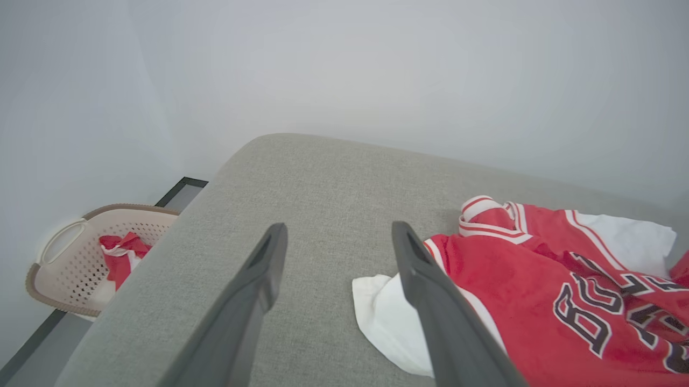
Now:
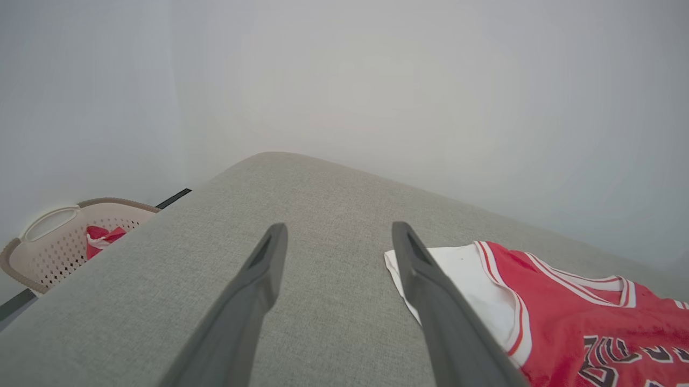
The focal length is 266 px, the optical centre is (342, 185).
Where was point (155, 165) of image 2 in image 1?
[149, 161]
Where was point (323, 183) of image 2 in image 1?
[328, 169]
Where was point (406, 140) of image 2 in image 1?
[405, 102]
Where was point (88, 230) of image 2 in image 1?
[101, 240]
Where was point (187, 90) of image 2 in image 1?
[163, 76]
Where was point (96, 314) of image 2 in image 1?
[141, 351]
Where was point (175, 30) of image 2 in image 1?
[134, 12]
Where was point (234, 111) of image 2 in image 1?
[218, 93]
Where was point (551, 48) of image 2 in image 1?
out of view
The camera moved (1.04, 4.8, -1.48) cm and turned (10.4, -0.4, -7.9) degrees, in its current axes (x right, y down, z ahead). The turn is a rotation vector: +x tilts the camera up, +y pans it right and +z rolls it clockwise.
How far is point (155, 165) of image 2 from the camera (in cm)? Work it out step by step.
Same point in image 1: (149, 161)
Lens distortion: small
Corrected for the turn = (149, 161) rotated by (-10.4, 0.4, 7.9) degrees = (155, 183)
Parallax in y = 183 - 165 = 18 px
Pixels from centre = 183 - 185 = -2 px
Depth = (focal length * move down - pixels from centre * move ahead) / parallax = (266 * 4.8 - (-2) * (-1.48)) / 18 = (1276.8 - 2.96) / 18 = 1273.84 / 18 = 70.8 cm
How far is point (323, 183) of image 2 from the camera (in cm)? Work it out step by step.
Same point in image 1: (328, 169)
Lens distortion: small
Corrected for the turn = (328, 169) rotated by (-10.4, 0.4, 7.9) degrees = (329, 216)
Parallax in y = 216 - 183 = 33 px
Pixels from centre = 216 - 185 = 31 px
Depth = (focal length * move down - pixels from centre * move ahead) / parallax = (266 * 4.8 - 31 * (-1.48)) / 33 = (1276.8 - (-45.88)) / 33 = 1322.68 / 33 = 40.1 cm
